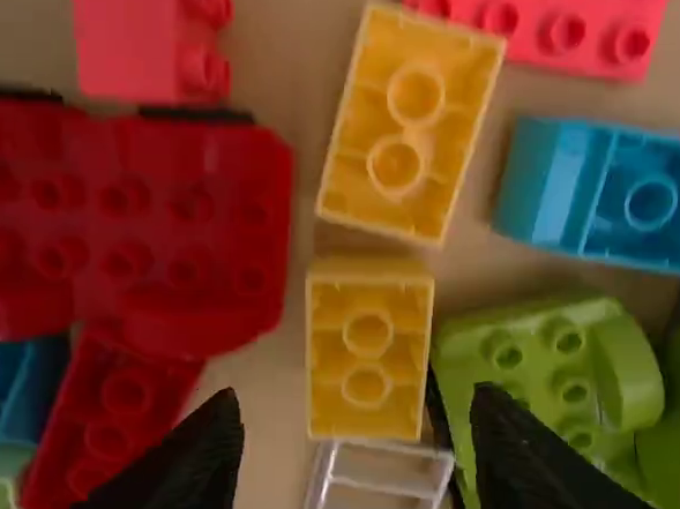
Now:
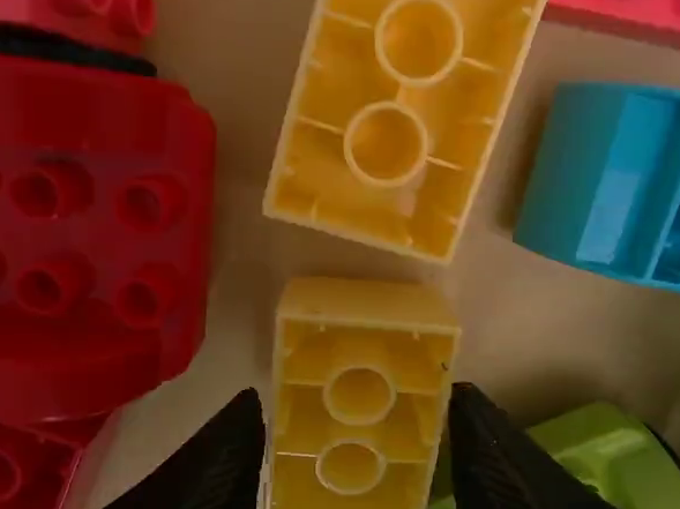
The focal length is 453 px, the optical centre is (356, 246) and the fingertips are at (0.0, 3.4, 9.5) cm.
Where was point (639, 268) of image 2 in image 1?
[574, 245]
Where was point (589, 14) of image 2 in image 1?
[537, 66]
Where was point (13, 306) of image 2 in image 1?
[161, 282]
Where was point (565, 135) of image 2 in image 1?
[523, 153]
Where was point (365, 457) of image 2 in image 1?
[375, 381]
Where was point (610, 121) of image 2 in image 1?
[551, 145]
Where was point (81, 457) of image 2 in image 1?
[193, 385]
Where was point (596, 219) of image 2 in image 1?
[544, 213]
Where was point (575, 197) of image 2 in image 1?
[530, 198]
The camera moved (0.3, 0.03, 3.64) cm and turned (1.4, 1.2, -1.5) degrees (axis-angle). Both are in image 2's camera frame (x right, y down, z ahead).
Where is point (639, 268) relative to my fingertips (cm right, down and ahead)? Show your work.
Match in image 1: (574, 245)
Lens distortion: small
With the camera's turn undone = (574, 245) rotated by (-1.4, -1.2, 1.5) degrees = (562, 262)
Parallax in x = 562 - 639 = -77 px
Pixels from centre = 562 - 356 = 206 px
Depth = (focal length * move right - pixels from centre * move ahead) / parallax = (453 * 0.3 - 206 * 3.64) / (-77) = (135.9 - 749.84) / (-77) = -613.94 / (-77) = 8.0 cm
Right of the camera = (x - centre x) * depth / focal length = (639 - 356) * 8.0 / 453 = 5.0 cm
Down from the camera = (y - centre y) * depth / focal length = (268 - 246) * 8.0 / 453 = 0.4 cm
From the fingertips = (right, down, depth) - fingertips = (5.0, 0.4, 8.0) - (0.0, 3.4, 9.5) = (5.0, -3.0, -1.5) cm
Between the fingers? no
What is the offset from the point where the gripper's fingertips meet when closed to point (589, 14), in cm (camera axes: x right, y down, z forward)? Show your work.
Match in image 1: (537, 66)
Lens distortion: small
With the camera's turn undone = (537, 66) rotated by (-1.4, -1.2, 1.5) degrees = (529, 85)
Parallax in y = 85 - 14 = 71 px
Pixels from centre = 85 - 246 = -161 px
Depth = (focal length * move down - pixels from centre * move ahead) / parallax = (453 * 0.03 - (-161) * 3.64) / 71 = (13.59 - (-586.04)) / 71 = 599.63 / 71 = 8.4 cm
Right of the camera = (x - centre x) * depth / focal length = (589 - 356) * 8.4 / 453 = 4.3 cm
Down from the camera = (y - centre y) * depth / focal length = (14 - 246) * 8.4 / 453 = -4.3 cm
From the fingertips = (right, down, depth) - fingertips = (4.3, -4.3, 8.4) - (0.0, 3.4, 9.5) = (4.3, -7.7, -1.1) cm
Between the fingers? no
